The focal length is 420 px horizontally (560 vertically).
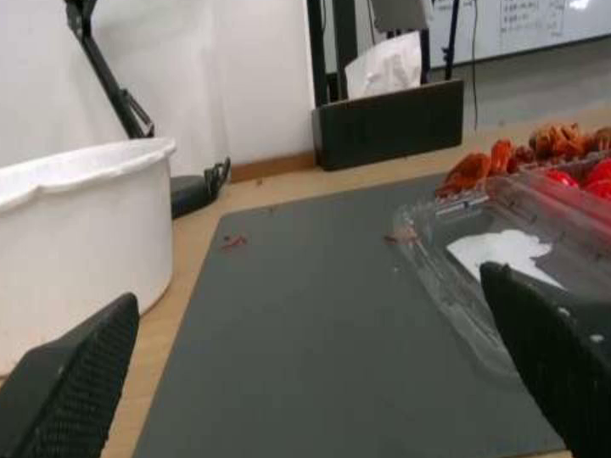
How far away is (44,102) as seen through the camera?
724mm

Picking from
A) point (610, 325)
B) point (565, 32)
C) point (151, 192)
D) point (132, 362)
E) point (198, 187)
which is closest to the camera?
point (610, 325)

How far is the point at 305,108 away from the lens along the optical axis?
731mm

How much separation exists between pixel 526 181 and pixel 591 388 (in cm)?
29.8

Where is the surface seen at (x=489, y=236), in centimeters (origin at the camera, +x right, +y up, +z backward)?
(14.0, -0.5, -32.8)

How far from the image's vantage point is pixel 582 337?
8.7 cm

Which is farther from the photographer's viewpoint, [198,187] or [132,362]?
[198,187]

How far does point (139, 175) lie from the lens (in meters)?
0.287

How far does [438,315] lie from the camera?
0.257m

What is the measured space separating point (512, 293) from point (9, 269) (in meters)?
0.269

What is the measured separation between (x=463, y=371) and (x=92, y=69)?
2.425 feet

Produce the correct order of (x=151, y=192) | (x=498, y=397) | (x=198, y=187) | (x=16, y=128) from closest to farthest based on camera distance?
(x=498, y=397), (x=151, y=192), (x=198, y=187), (x=16, y=128)

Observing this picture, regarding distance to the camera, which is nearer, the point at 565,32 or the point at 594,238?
the point at 594,238

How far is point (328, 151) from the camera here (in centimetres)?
66.7

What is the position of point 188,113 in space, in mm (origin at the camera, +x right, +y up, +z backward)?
(-213, 158, -750)

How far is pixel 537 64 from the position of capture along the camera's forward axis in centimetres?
285.4

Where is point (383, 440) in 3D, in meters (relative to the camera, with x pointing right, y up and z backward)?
(0.033, -0.069, -0.178)

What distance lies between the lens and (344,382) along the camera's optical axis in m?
0.214

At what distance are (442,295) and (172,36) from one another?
24.69 inches

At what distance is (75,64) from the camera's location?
717 millimetres

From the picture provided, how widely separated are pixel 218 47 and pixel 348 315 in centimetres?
52.9

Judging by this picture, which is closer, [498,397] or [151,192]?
[498,397]

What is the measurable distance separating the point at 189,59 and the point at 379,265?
542 mm
